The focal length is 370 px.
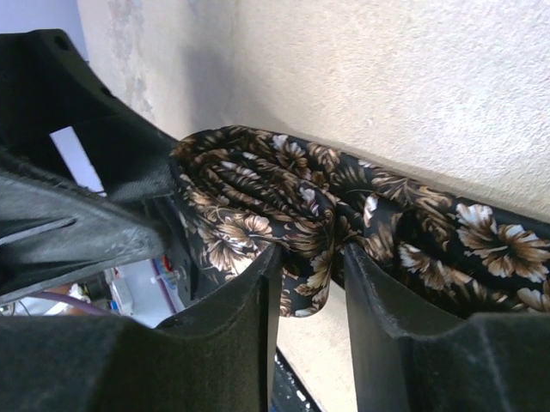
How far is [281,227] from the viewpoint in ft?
0.461

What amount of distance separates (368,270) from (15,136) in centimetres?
18.5

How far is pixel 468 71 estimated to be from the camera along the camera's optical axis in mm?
94

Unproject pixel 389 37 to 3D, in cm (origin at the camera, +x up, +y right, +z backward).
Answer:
(5.2, 3.5, -11.2)

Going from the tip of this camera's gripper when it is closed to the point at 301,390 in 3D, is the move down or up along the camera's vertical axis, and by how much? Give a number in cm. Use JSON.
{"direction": "down", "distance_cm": 10.4}

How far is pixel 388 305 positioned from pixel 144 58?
1.014 feet

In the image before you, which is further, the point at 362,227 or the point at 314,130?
the point at 314,130

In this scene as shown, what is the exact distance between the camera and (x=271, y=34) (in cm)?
16.4

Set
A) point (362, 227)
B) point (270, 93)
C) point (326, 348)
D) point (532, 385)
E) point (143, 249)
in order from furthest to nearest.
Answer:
point (326, 348)
point (270, 93)
point (143, 249)
point (362, 227)
point (532, 385)

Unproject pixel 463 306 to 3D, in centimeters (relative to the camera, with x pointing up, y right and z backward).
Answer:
(-2.9, 5.3, -9.9)

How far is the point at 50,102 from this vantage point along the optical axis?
0.716ft

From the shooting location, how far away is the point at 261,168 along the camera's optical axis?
174mm

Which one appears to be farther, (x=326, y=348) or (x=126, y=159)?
(x=126, y=159)

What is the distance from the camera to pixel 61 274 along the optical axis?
160 millimetres

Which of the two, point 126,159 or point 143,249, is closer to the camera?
point 143,249

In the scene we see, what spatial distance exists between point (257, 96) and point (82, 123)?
104mm

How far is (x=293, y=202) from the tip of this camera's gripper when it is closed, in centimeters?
2.1

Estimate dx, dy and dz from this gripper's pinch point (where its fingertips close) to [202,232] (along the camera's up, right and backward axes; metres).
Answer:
(0.006, -0.046, -0.015)

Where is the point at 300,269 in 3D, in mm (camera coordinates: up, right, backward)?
(-24, 10, -140)

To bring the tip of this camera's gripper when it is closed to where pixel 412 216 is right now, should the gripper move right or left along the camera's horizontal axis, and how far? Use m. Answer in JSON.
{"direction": "right", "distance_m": 0.027}

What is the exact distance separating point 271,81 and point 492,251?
0.121m

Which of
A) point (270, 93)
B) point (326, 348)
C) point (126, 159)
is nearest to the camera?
point (270, 93)

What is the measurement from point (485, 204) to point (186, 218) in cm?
12.6

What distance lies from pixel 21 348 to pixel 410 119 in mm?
109

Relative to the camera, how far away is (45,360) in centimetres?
3.4

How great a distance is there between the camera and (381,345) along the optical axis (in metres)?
0.063

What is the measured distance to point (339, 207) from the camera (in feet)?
0.468
